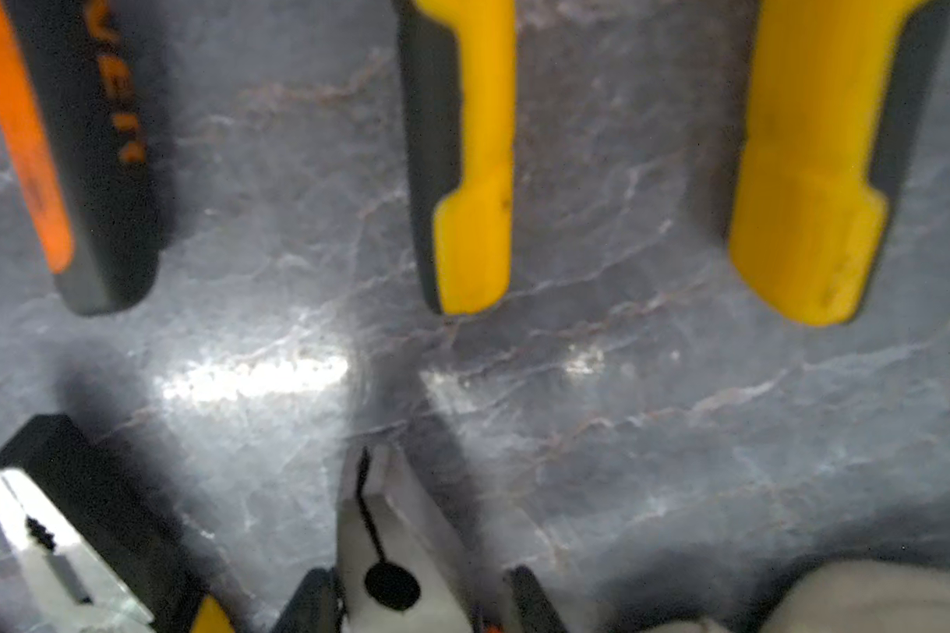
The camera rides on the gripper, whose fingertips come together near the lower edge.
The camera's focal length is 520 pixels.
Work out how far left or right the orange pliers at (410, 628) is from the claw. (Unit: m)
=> 0.001 meters to the left
